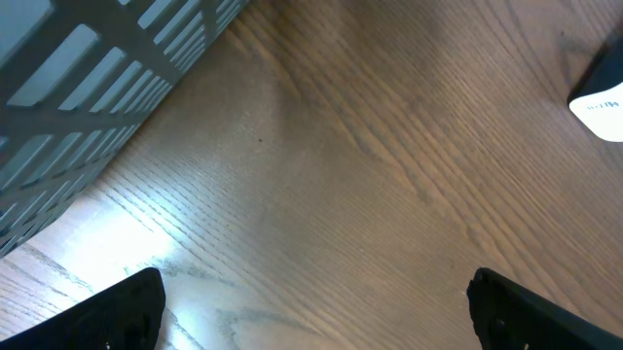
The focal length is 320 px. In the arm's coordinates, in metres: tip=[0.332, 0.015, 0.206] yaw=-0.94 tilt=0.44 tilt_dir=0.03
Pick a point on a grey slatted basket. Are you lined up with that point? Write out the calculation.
Grey slatted basket: pixel (98, 54)
Going straight down, the gripper lands at: (255, 189)
Error right in the picture: about -0.067 m
Error up in the picture: about 0.074 m
Picture right, in the arm's axes = (cos(yaw), sin(yaw)) = (cos(-0.94), sin(-0.94)) = (0.590, -0.808)
Picture up, in the arm's axes = (-sin(yaw), cos(yaw)) = (0.808, 0.590)
Move = error right * picture right + error up * picture up = -0.067 * (0.590, -0.808) + 0.074 * (0.808, 0.590) = (0.020, 0.098) m
Goal = tip + move = (0.332, 0.015) + (0.020, 0.098) = (0.352, 0.113) m
Length of the move = sqrt(0.020^2 + 0.098^2) = 0.100 m
Lined up (within 0.02 m)? 0.100 >= 0.02, so no
